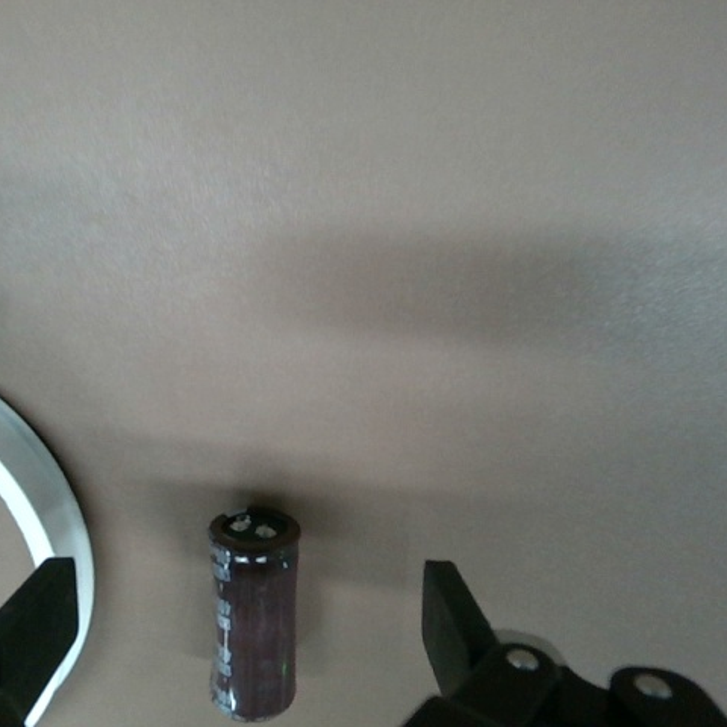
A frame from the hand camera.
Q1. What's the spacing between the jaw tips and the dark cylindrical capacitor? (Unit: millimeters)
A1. around 19 mm

